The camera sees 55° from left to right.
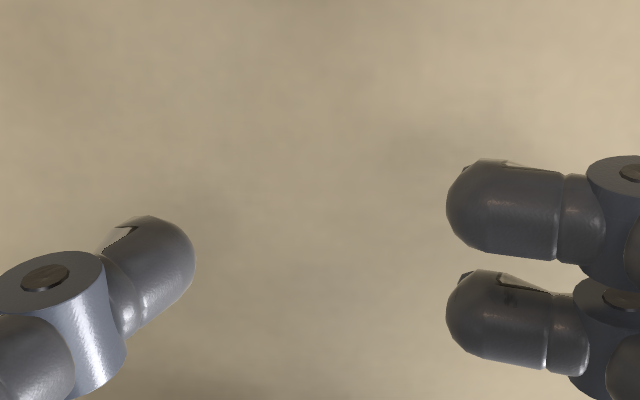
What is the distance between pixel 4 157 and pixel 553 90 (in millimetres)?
140

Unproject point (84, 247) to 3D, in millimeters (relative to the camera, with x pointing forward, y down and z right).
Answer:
(171, 13, -66)

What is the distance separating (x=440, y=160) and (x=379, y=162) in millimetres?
16

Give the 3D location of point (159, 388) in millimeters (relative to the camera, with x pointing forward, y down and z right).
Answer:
(194, 60, -51)

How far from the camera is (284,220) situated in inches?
6.53

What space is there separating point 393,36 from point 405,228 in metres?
0.051

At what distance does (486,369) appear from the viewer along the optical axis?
0.187m

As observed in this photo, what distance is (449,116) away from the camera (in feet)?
0.497

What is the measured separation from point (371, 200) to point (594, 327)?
7.3 cm

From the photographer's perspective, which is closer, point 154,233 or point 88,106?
point 154,233

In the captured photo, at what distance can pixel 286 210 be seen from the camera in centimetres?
16.4

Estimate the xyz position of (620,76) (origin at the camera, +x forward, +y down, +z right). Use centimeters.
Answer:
(14.6, -2.9, 7.2)

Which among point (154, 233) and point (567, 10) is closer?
point (154, 233)

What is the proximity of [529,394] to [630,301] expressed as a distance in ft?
0.328

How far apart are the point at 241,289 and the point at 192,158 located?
42 mm

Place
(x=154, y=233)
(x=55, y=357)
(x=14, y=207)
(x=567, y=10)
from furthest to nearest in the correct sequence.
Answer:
(x=14, y=207), (x=567, y=10), (x=154, y=233), (x=55, y=357)

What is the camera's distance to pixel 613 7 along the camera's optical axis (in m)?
0.139

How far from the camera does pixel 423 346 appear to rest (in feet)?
0.602

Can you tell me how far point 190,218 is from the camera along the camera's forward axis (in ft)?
0.545

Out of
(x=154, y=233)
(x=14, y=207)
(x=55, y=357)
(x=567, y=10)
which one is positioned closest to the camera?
(x=55, y=357)

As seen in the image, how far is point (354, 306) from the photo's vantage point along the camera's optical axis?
17.8cm

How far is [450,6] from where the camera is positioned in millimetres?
140

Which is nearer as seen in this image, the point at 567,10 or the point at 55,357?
the point at 55,357
